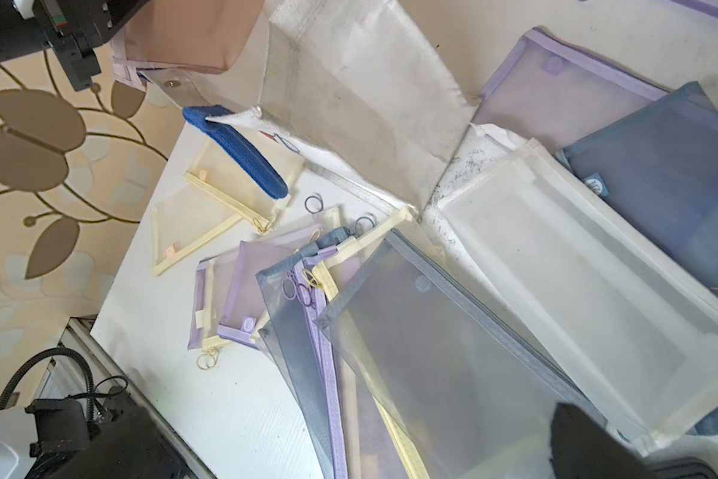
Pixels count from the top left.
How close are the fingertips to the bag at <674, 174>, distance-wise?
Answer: 347 mm
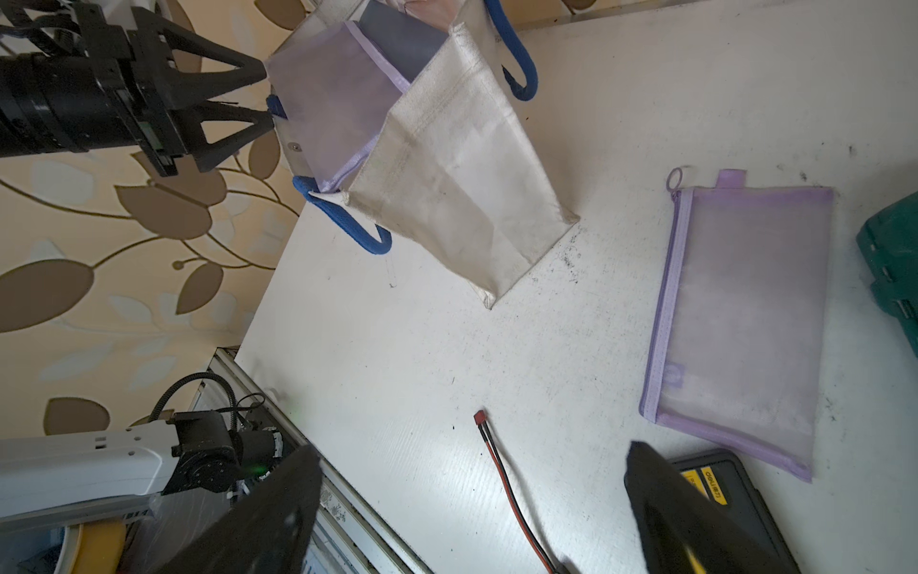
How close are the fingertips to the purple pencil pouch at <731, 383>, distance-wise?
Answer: 299 mm
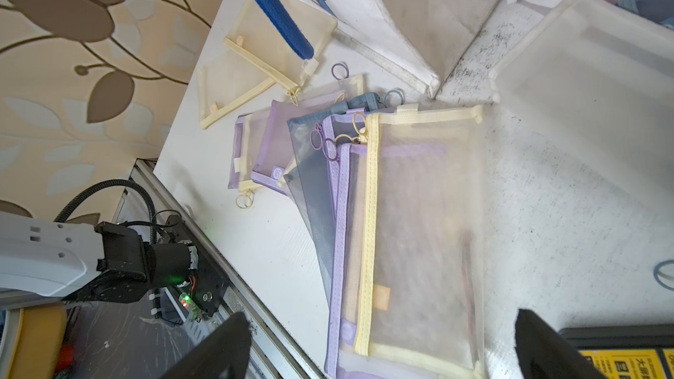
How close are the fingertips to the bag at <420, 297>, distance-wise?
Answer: 208 mm
